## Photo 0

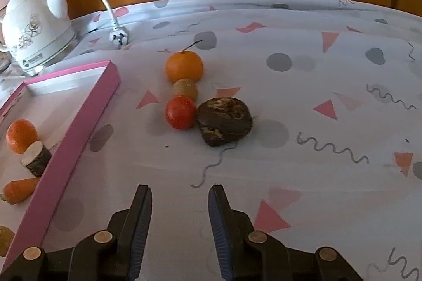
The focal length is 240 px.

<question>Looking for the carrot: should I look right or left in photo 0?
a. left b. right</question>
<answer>a</answer>
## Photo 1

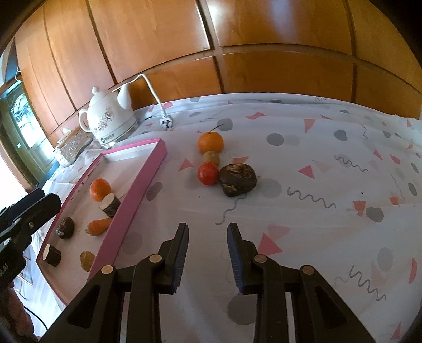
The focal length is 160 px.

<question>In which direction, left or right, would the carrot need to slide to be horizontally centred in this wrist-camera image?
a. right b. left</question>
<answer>a</answer>
